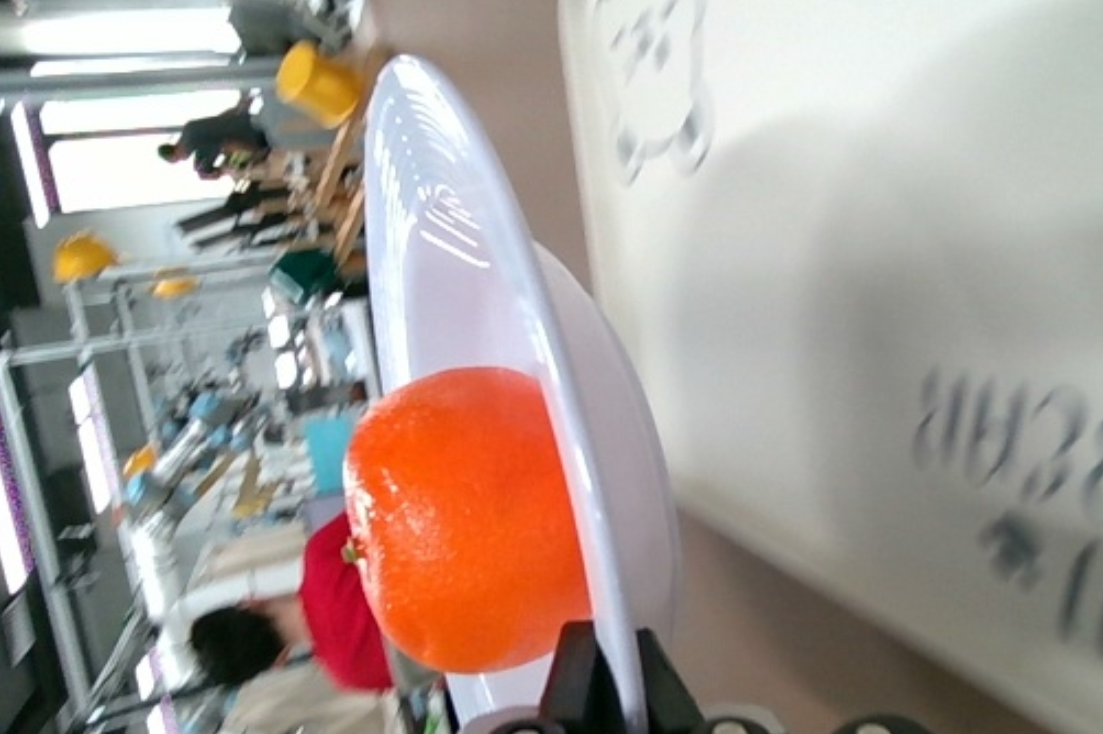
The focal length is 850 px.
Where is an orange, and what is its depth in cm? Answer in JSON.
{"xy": [464, 541], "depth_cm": 18.1}
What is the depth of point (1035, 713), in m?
0.225
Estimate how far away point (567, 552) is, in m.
0.187
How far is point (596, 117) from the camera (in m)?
0.435
